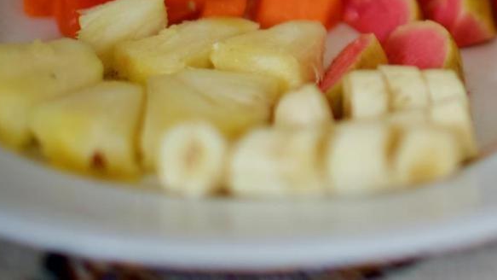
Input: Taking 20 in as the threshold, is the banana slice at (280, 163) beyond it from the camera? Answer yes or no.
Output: no
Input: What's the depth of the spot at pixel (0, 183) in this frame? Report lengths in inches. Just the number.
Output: 15.1
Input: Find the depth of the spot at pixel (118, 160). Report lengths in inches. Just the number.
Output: 15.8
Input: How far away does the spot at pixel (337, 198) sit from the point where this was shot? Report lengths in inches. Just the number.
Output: 15.2
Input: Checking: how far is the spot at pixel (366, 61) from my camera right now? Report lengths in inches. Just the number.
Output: 17.9
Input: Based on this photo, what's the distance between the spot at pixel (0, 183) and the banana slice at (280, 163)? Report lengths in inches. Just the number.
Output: 3.2
